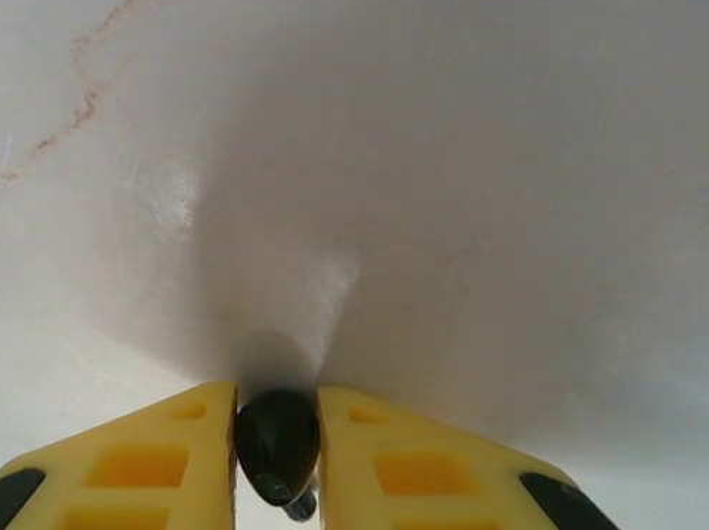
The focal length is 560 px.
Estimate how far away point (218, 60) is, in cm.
6.6
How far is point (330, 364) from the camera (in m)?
0.09
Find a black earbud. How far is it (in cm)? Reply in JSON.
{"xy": [277, 428], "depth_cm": 8.2}
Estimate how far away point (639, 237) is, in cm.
6.6
